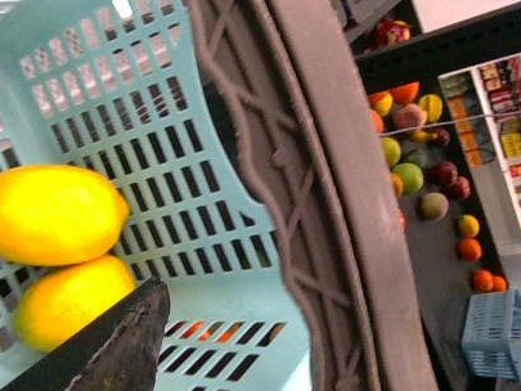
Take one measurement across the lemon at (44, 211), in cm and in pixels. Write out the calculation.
Actual span ≈ 6.1 cm
Endpoints: (44, 165), (44, 265)
Apparent span = 265 − 165 = 100 px
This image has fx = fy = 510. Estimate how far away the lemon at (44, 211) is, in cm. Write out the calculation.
Depth = focal length × actual span ÷ apparent span = 510 × 6.1 ÷ 100 = 31.1 cm
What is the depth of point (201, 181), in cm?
33.0
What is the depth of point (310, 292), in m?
0.097
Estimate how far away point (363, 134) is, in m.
0.098
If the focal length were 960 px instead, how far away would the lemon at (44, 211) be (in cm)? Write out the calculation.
Depth = focal length × actual span ÷ apparent span = 960 × 6.1 ÷ 100 = 58.6 cm
